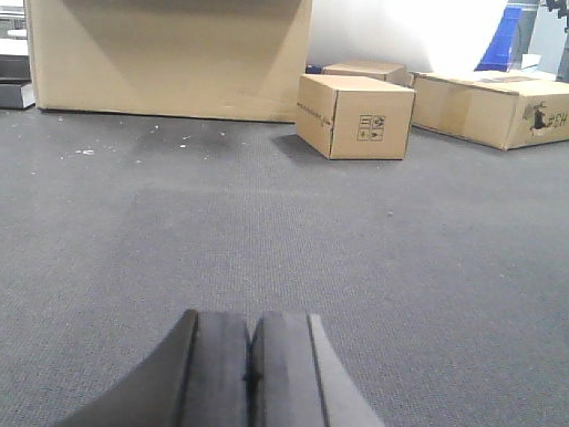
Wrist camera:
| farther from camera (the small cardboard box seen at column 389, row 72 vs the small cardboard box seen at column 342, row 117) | The small cardboard box seen at column 389, row 72 |
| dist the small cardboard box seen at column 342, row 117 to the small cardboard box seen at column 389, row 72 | 10.8 inches |
